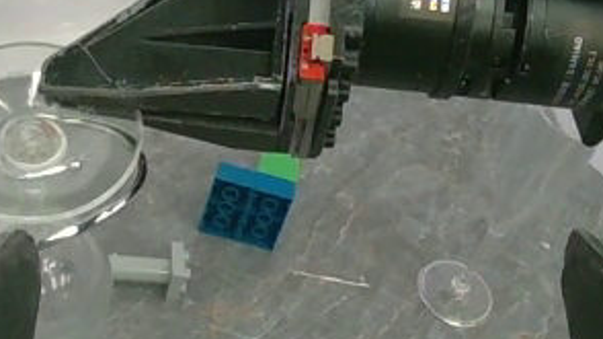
(1) Please provide the camera-relative position of the grey peg as an (x, y, z) triple in mm, using the convention x right, y down, z forward.
Solution: -136, 95, 649
